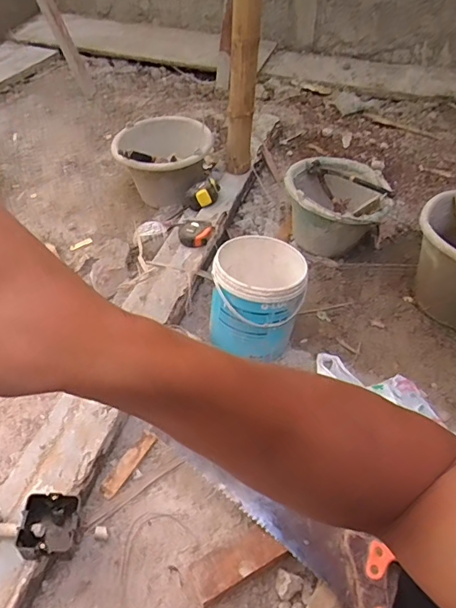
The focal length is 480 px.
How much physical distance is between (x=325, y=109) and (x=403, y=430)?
193.6cm

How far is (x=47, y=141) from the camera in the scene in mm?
1607

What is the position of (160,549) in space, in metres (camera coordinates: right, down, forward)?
(-0.096, 0.352, 0.684)

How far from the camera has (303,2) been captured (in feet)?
7.421

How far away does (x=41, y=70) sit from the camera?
2.069m

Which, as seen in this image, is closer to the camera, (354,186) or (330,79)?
(354,186)

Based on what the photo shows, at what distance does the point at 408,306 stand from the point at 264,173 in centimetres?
60.1

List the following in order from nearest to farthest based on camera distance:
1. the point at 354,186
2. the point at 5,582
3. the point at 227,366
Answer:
the point at 227,366 → the point at 5,582 → the point at 354,186

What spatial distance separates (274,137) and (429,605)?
4.916ft

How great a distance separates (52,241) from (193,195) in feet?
1.201

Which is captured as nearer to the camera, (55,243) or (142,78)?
(55,243)

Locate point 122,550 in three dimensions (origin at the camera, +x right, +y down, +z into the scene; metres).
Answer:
(-0.150, 0.351, 0.679)

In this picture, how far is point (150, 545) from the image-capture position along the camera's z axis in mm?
688

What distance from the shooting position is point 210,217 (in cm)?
117.4

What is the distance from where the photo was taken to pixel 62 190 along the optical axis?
4.447ft

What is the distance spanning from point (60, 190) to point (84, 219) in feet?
0.546

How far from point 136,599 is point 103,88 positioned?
1.900m

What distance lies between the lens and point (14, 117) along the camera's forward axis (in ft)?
5.712

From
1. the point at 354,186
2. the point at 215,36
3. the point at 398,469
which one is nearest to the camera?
the point at 398,469

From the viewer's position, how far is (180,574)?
656 millimetres

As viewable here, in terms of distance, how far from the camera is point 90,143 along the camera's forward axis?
5.146 ft

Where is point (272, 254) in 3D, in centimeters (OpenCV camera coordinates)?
(9.2, -10.2, 98.3)

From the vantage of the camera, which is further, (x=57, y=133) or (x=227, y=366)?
(x=57, y=133)
